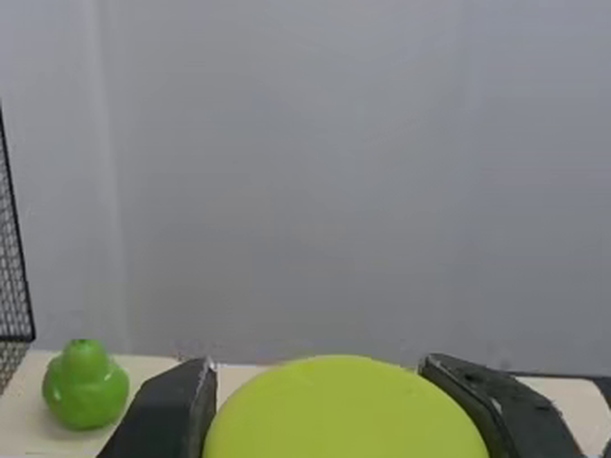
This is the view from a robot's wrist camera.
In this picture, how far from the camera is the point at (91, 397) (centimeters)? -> 53.1 centimetres
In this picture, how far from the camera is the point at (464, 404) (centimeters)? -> 8.0 centimetres
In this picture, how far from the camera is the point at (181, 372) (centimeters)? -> 8.5 centimetres
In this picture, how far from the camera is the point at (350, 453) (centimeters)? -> 7.1 centimetres
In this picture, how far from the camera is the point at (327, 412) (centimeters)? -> 7.6 centimetres
